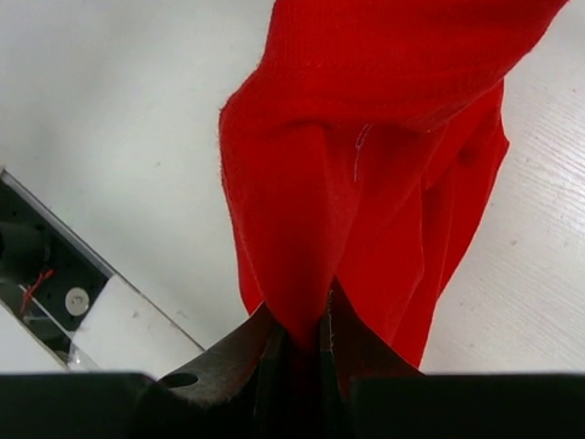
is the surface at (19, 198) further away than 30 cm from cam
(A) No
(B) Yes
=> B
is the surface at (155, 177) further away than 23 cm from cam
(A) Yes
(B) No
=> A
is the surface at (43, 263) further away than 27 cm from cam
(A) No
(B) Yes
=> B
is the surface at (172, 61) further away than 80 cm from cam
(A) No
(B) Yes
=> A
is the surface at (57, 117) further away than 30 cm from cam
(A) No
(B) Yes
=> B
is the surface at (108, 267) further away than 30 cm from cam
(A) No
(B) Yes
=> B
